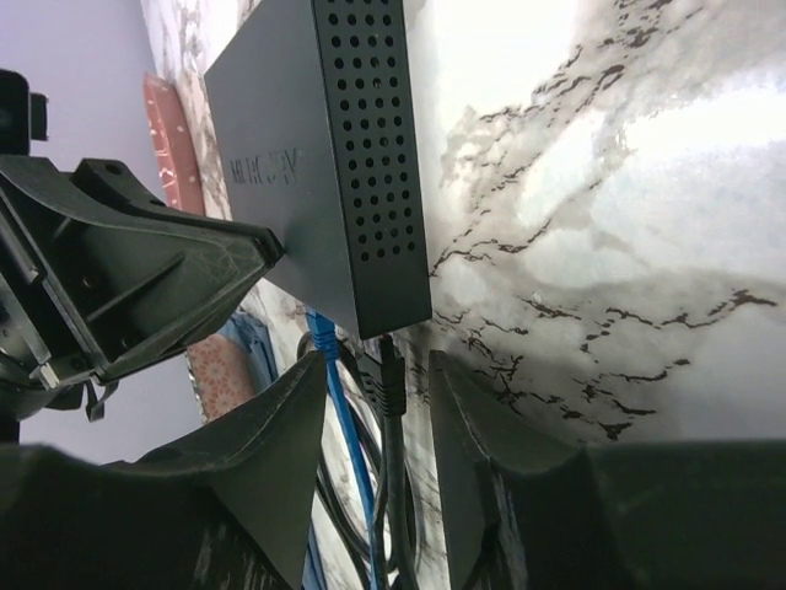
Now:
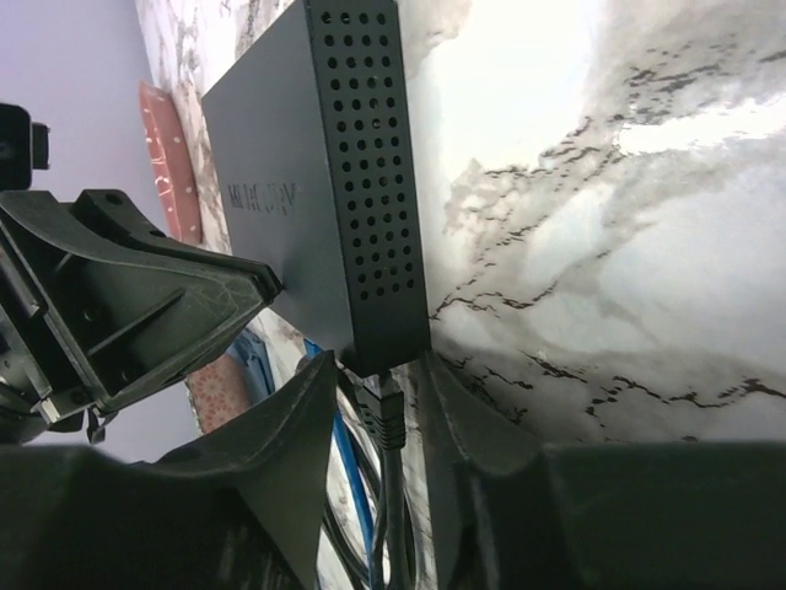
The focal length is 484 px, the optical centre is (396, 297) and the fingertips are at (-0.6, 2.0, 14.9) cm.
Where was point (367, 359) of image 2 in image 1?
[368, 322]
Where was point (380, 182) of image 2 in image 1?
[380, 142]
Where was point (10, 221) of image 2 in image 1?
[8, 186]
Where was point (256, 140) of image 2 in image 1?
[257, 109]
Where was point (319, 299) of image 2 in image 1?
[321, 264]
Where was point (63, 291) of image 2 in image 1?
[62, 257]
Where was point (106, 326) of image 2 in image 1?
[105, 292]
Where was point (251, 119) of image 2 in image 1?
[253, 88]
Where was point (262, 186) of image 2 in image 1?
[264, 156]
